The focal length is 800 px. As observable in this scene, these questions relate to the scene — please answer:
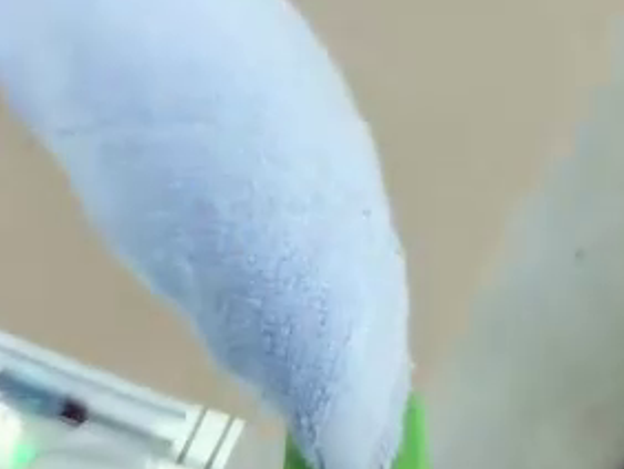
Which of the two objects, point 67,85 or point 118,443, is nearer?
point 67,85

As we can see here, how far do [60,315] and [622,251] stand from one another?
1524 mm

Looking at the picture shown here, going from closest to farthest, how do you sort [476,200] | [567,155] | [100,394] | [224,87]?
[224,87], [476,200], [100,394], [567,155]

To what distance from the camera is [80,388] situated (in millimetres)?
720

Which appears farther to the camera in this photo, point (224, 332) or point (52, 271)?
point (52, 271)

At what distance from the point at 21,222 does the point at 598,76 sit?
0.468m

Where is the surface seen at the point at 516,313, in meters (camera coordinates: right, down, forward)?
(0.450, 0.175, 1.738)

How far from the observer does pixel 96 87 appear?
16.4 centimetres

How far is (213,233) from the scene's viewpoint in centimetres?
14.2

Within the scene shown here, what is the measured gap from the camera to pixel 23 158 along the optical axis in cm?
52.8

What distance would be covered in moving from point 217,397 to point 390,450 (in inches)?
19.66

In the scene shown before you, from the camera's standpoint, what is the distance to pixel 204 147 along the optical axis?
148 mm

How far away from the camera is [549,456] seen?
6.122ft

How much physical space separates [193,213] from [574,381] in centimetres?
184.2

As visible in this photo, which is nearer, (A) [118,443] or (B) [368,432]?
(B) [368,432]

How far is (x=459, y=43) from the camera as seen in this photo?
1.948 ft

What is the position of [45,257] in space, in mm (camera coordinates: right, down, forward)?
(-188, 17, 548)

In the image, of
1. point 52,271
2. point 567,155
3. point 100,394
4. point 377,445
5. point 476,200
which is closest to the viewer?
point 377,445

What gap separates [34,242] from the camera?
54.4cm

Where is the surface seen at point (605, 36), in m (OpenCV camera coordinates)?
(0.243, -0.165, 0.628)

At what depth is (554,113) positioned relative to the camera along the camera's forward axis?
63.1 cm

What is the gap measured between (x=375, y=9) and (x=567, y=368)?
1448mm

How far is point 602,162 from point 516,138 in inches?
47.07
